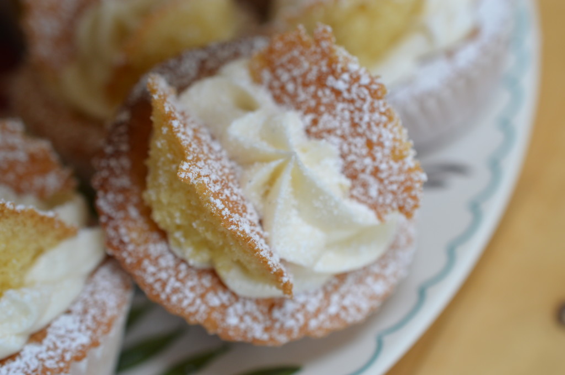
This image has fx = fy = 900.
- true width of the whipped cream swirl at column 286, row 185: 1.5 inches.
- longest side of the cake wing at column 202, row 192: 1.9 inches.
- the cupcake at column 260, row 189 - width: 2.6 inches.
